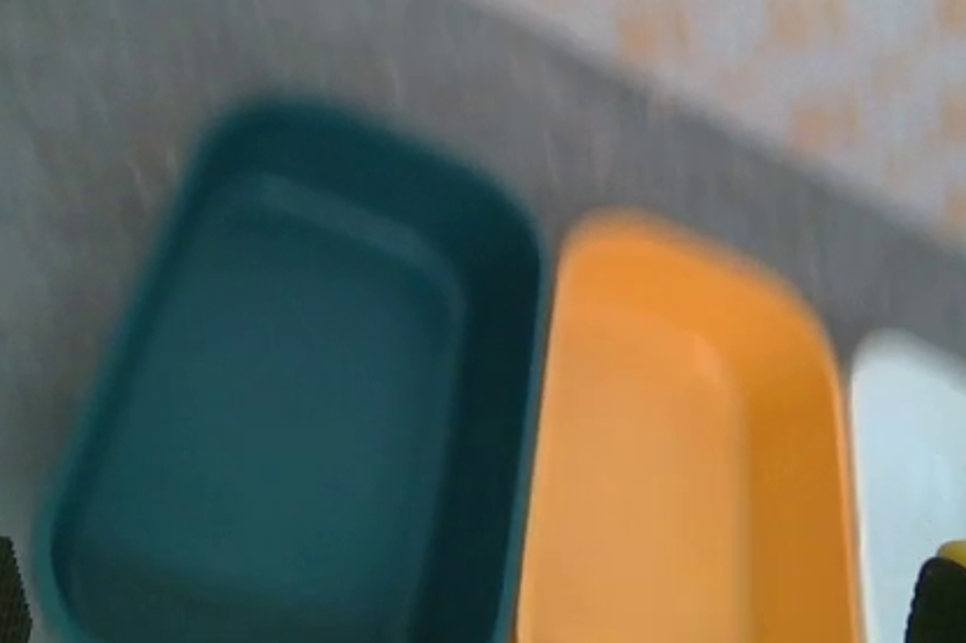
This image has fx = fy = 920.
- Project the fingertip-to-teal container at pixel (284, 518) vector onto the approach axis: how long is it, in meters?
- Something like 0.211 m.
